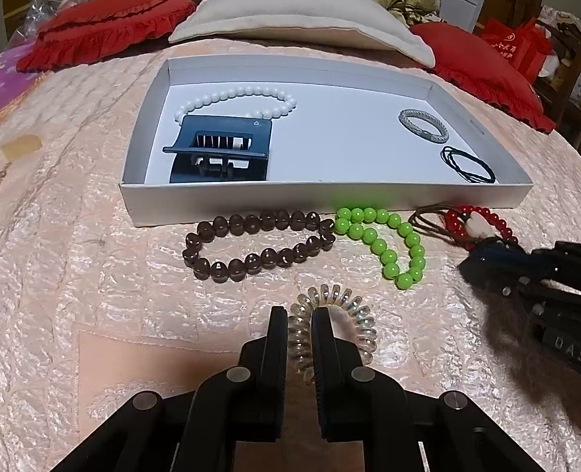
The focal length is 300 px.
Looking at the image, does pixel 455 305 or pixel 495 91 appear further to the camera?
pixel 495 91

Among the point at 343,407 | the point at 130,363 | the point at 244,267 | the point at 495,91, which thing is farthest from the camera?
the point at 495,91

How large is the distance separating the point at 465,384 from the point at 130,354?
172 mm

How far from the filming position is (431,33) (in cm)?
49.9

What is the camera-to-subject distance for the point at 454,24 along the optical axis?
37.44 inches

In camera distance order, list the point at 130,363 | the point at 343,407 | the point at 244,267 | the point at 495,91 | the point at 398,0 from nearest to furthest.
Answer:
the point at 343,407 → the point at 130,363 → the point at 244,267 → the point at 495,91 → the point at 398,0

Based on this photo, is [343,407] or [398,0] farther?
[398,0]

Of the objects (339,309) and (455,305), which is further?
(455,305)

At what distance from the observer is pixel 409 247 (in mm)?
183

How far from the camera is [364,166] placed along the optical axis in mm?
229

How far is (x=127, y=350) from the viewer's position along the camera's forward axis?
0.121m

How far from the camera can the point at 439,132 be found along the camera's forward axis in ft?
0.979

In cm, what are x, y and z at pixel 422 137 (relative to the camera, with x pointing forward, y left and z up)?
(27.9, -13.5, 10.2)

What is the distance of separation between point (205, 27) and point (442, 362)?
0.489 meters

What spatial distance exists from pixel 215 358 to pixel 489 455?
11.5 cm

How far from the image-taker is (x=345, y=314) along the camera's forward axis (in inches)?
5.17

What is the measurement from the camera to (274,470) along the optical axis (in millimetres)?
97

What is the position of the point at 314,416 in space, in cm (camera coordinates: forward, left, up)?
(11.5, -1.0, -7.9)

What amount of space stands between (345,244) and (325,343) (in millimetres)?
94

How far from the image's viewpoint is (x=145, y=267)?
0.151 metres

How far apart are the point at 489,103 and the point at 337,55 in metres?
0.305

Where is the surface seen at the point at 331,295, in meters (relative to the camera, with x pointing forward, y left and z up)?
(0.133, -0.019, -0.026)

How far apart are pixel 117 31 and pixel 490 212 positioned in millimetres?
526
